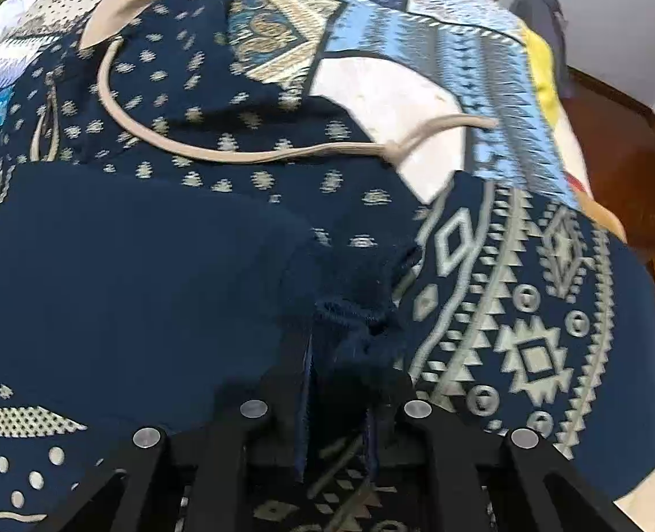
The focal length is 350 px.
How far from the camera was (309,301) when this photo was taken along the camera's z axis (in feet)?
0.390

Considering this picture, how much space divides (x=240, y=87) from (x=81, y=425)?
178 millimetres

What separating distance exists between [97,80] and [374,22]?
8.67 inches

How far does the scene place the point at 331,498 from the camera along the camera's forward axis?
9.9 centimetres

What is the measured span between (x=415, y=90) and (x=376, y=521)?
20.9 cm

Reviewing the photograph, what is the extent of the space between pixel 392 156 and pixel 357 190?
0.081 feet

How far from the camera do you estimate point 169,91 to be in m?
0.174

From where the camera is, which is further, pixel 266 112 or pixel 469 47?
pixel 469 47

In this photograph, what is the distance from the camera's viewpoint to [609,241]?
5.73 inches

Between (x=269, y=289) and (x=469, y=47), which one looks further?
(x=469, y=47)

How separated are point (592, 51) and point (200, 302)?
190.0 centimetres

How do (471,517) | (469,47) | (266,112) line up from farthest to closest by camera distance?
(469,47) > (266,112) > (471,517)

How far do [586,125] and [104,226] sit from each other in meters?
1.692

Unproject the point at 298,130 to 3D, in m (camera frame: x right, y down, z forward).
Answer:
(-0.015, -0.069, 0.169)

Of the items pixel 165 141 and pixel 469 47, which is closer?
pixel 165 141

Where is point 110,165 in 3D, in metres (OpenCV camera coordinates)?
(-0.129, -0.057, 0.173)

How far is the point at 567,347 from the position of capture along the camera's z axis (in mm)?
122

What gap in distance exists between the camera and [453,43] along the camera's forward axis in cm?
24.9

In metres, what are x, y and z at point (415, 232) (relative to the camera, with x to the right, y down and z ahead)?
(0.036, -0.014, 0.140)

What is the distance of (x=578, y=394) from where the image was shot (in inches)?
4.57

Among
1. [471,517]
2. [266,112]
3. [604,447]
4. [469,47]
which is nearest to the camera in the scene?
[471,517]

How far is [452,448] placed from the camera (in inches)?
2.43

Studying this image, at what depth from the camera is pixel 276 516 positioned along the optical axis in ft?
0.308
